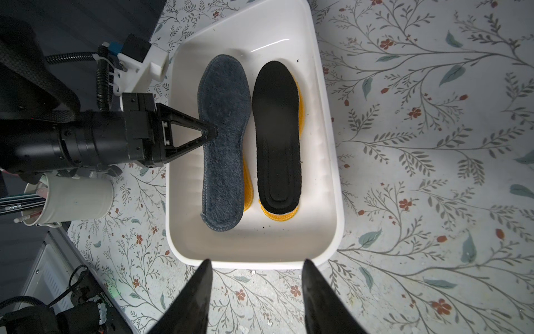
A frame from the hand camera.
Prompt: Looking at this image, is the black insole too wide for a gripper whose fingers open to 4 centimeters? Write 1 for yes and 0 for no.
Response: 1

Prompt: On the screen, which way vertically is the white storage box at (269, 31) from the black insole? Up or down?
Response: up

